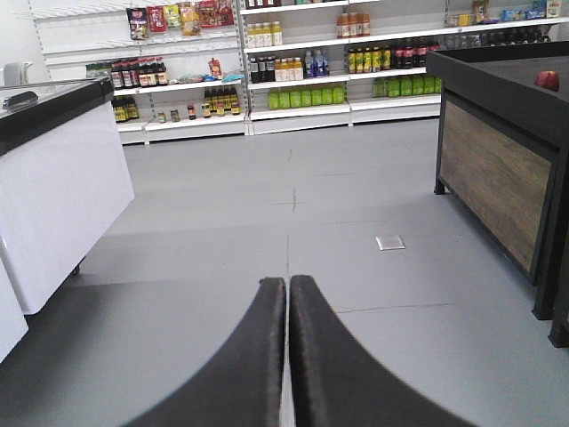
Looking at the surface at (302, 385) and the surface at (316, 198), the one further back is the surface at (316, 198).
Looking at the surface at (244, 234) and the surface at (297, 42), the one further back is the surface at (297, 42).
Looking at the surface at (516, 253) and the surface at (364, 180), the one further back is the surface at (364, 180).
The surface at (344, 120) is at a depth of three hundred ninety-six centimetres.
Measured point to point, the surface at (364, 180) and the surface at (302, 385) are two hundred seventy-three centimetres apart.
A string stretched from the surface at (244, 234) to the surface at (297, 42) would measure two hundred forty-seven centimetres.
